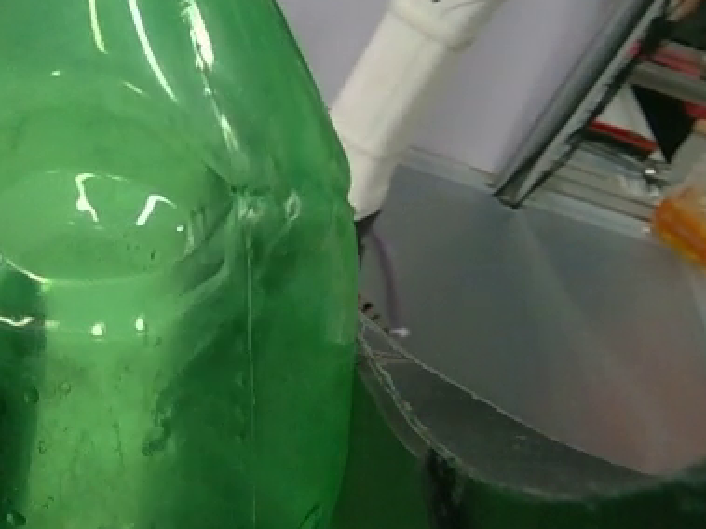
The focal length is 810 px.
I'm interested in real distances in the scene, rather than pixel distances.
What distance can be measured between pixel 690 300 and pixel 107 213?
94.9cm

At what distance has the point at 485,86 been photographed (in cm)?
89.0

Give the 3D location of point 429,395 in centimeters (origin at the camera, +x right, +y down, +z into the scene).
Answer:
(0.9, 1.6, 10.1)

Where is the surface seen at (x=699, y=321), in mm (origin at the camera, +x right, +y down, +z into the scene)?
(356, 57, 927)

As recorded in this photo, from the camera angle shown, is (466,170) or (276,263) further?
(466,170)

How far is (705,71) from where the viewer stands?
145.4 centimetres

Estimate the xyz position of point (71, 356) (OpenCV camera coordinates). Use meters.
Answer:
(-0.029, 0.010, 0.080)

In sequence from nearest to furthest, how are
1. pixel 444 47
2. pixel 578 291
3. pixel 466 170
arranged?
pixel 444 47 < pixel 578 291 < pixel 466 170

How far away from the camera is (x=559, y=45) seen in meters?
0.858

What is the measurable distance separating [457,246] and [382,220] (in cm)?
8.1

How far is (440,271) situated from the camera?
0.815 meters

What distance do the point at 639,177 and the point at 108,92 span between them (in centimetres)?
109.3

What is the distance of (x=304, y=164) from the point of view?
0.091 m

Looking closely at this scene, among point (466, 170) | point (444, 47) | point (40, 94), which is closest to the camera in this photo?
point (40, 94)

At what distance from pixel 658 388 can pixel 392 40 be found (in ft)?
1.554

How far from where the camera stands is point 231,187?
8.4 centimetres

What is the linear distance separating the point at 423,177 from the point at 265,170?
83.4cm

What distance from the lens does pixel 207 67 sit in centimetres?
8.3

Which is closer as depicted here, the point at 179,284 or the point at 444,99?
the point at 179,284

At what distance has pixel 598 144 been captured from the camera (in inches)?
44.39

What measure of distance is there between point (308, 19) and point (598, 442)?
18.96 inches

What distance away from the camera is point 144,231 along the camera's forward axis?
8.0 cm

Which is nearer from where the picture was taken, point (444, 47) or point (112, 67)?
point (112, 67)
